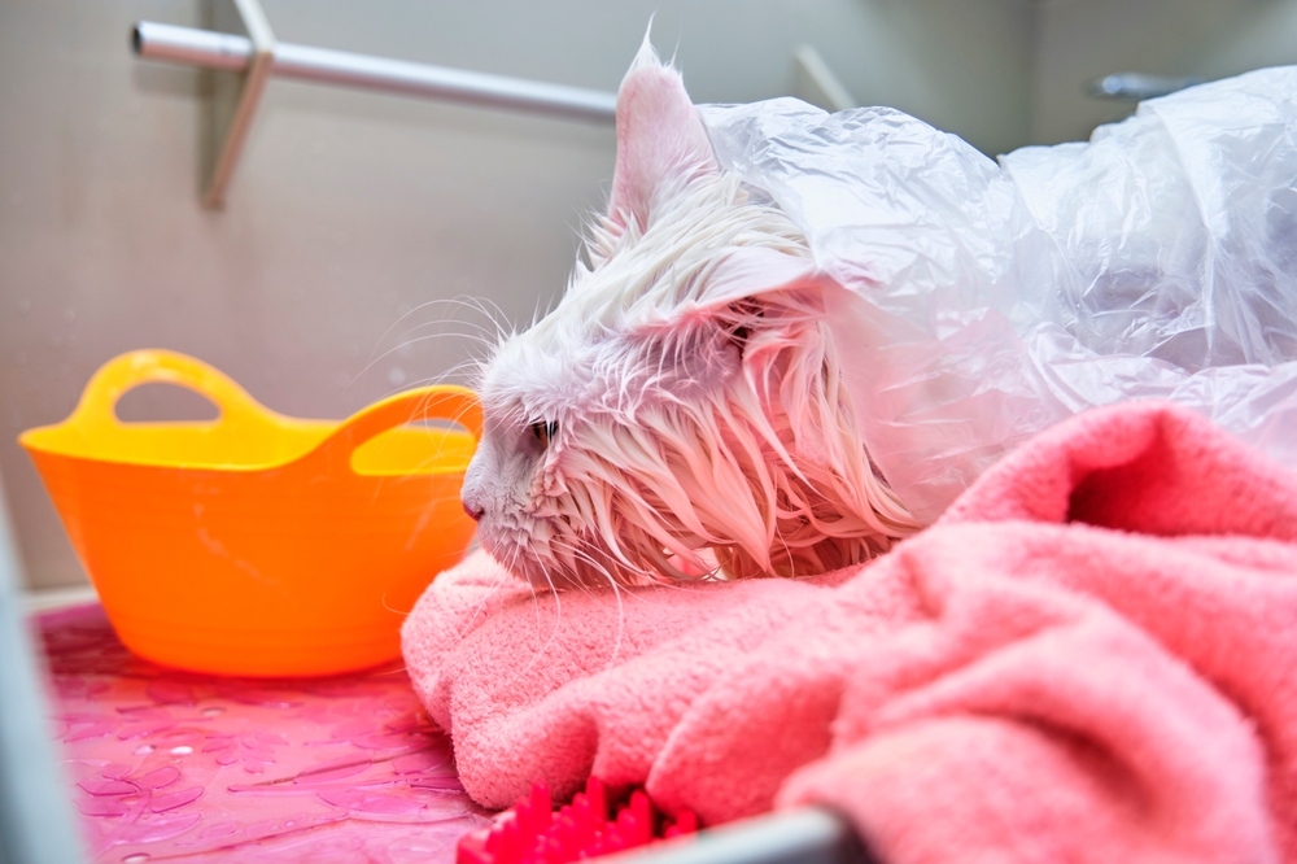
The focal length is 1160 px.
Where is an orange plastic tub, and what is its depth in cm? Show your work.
Location: (257, 518)
Edge pixels: (55, 502), (471, 537)
Size in the image = √((471 - 55)² + (537 - 502)²) = 417 px
Physical size ≈ 20.0 cm
Depth = focal length · physical size / size in the image = 1160 · 20.0 / 417 = 55.6 cm
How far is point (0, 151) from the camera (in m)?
0.744
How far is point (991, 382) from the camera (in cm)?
41.1
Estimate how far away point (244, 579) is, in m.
0.550
